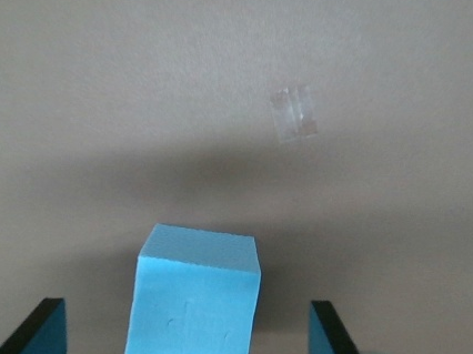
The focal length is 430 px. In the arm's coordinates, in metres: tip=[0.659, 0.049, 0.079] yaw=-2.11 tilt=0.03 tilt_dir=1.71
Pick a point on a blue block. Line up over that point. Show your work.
Blue block: at (190, 312)
Going straight down, the gripper lands at: (196, 267)
Offset right in the image ~ -0.004 m
Offset up in the image ~ -0.023 m
Image right, in the arm's axes = (cos(yaw), sin(yaw)) = (cos(-2.11), sin(-2.11)) = (-0.513, -0.858)
Image up, in the arm's axes = (-sin(yaw), cos(yaw)) = (0.858, -0.513)
Move = offset right * image right + offset up * image up = -0.004 * (-0.513, -0.858) + (-0.023) * (0.858, -0.513) = (-0.018, 0.015) m
Goal = tip + move = (0.659, 0.049) + (-0.018, 0.015) = (0.641, 0.064) m
Distance to move = sqrt((-0.018)**2 + 0.015**2) = 0.023 m
Already lined up (within 0.02 m)? 0.023 >= 0.02, so no
